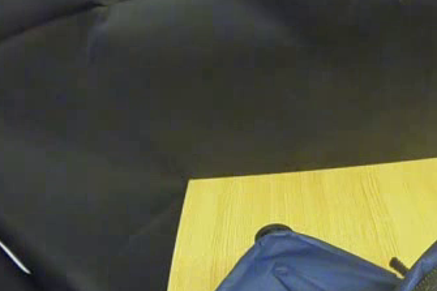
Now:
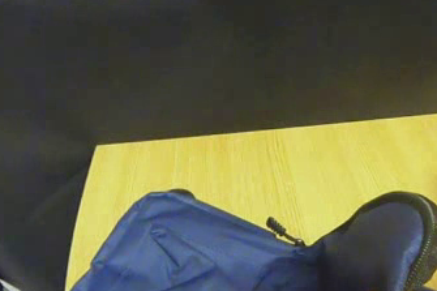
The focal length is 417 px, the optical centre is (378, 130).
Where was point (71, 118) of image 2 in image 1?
[164, 153]
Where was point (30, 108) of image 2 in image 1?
[122, 142]
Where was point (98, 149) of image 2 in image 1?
[192, 183]
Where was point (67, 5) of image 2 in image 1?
[163, 44]
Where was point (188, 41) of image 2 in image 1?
[289, 80]
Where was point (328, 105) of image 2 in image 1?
[423, 140]
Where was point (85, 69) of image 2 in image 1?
[182, 106]
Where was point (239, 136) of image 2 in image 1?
[335, 170]
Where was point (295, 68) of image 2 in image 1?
[394, 105]
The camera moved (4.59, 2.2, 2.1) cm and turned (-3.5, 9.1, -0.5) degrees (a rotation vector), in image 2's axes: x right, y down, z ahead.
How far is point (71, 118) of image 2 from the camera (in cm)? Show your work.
Same point in image 1: (164, 153)
Lens distortion: too large to triangulate
Estimated depth ≈ 51.2 cm
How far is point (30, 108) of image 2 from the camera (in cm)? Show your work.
Same point in image 1: (122, 142)
Lens distortion: too large to triangulate
Estimated depth ≈ 45.1 cm
